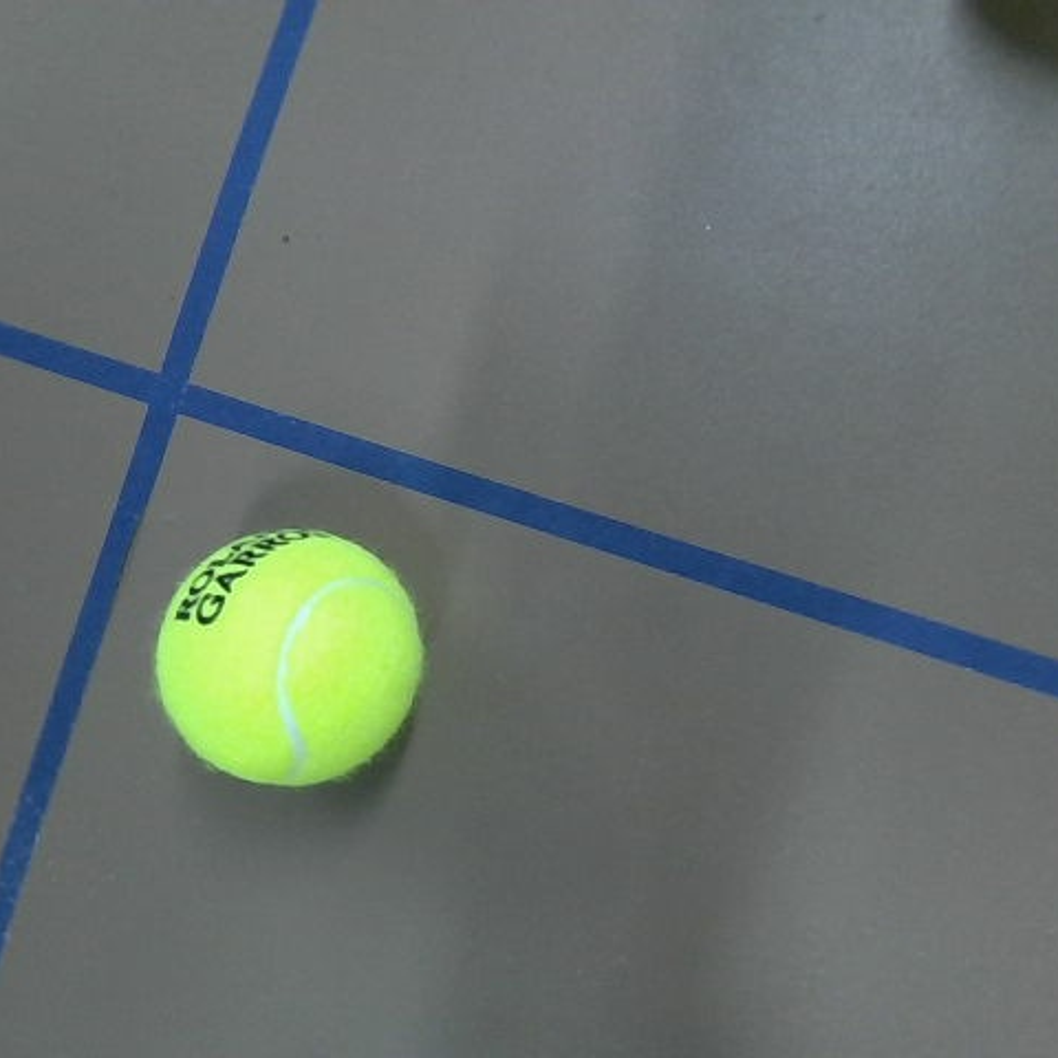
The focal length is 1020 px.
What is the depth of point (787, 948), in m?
0.30
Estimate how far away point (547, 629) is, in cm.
30.7
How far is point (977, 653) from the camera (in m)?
0.29
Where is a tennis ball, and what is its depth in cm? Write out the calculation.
Location: (287, 638)
Opposite edges: (157, 657), (422, 657)
Apparent span = 422 − 157 = 265 px
Actual span ≈ 6.7 cm
Depth = focal length × actual span ÷ apparent span = 1020 × 6.7 ÷ 265 = 25.8 cm
